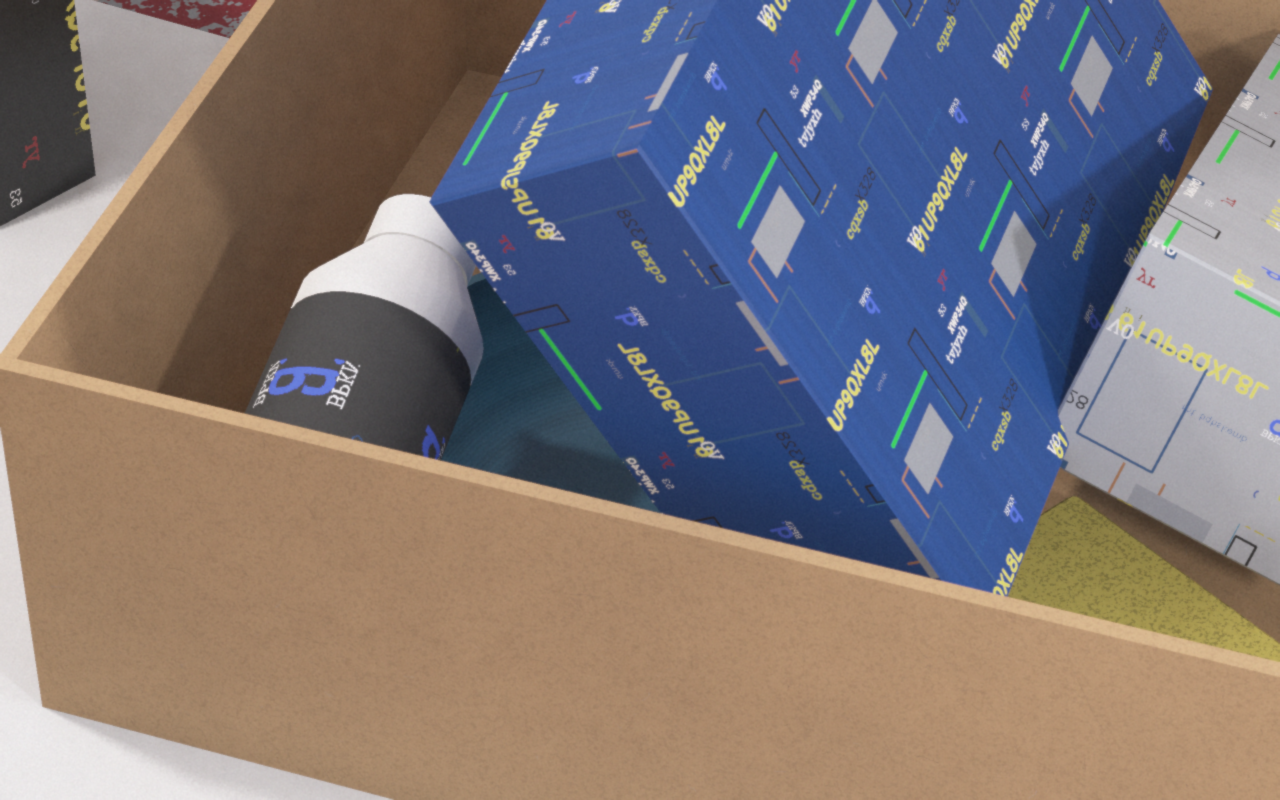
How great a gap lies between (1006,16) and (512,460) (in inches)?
7.89

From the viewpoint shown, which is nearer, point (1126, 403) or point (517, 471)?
point (1126, 403)

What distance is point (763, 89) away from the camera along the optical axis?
3.140 feet

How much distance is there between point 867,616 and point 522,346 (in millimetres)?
229

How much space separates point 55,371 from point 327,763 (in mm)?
131

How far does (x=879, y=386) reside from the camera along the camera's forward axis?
38.31 inches

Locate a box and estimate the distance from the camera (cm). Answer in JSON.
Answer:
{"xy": [829, 248], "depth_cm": 96.7}

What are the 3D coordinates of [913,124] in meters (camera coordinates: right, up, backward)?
(0.067, 0.068, -1.005)

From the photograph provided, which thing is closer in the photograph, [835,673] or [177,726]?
[835,673]

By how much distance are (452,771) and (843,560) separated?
145mm

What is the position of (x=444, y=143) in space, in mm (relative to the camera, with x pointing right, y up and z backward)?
(-60, 79, -1265)

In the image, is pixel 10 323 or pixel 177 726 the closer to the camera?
pixel 177 726

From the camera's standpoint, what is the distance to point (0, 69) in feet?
3.961

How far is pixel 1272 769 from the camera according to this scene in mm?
945

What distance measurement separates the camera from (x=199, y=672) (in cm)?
105.7

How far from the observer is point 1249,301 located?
39.64 inches

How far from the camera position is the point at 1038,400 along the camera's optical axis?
102.8 cm

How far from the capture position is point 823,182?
3.182ft
